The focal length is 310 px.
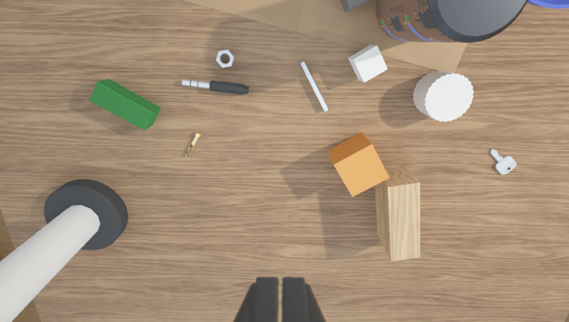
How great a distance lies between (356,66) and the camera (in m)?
0.299

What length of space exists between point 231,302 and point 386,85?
356mm

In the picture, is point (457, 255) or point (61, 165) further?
point (457, 255)

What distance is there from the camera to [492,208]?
388mm

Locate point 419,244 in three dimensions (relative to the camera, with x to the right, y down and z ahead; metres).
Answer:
(0.150, 0.093, 0.343)

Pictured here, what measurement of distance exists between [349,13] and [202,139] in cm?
20.4

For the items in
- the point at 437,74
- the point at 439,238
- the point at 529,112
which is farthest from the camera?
the point at 439,238

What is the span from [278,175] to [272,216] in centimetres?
5.7

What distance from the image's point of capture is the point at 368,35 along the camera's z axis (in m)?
0.312

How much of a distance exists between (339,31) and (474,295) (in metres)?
0.411

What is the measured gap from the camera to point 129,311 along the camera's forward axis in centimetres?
44.5

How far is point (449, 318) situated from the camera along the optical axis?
45.6 cm

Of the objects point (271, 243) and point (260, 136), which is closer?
point (260, 136)

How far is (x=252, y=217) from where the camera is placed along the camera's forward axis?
389mm

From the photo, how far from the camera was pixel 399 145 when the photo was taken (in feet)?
1.167

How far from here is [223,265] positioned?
0.416 m

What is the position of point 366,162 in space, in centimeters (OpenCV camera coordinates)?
(8.5, 0.2, 31.6)
